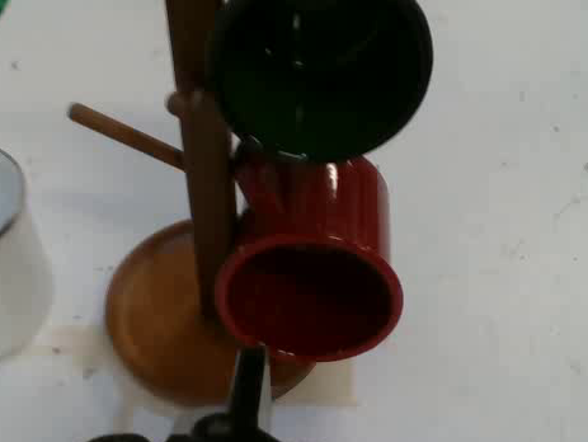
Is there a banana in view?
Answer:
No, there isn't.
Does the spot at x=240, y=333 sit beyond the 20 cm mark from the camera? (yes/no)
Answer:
yes
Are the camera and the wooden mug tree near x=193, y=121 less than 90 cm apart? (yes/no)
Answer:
yes
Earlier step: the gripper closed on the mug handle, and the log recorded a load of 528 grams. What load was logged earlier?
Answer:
The logged load was 528 grams.
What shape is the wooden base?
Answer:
The wooden base is round.
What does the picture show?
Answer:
A wooden mug tree holding a red mug and a dark green mug stands on a white surface, with a white mug partly in view at the left.
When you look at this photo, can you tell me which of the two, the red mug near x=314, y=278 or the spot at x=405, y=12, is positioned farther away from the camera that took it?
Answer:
The red mug near x=314, y=278, by depth.
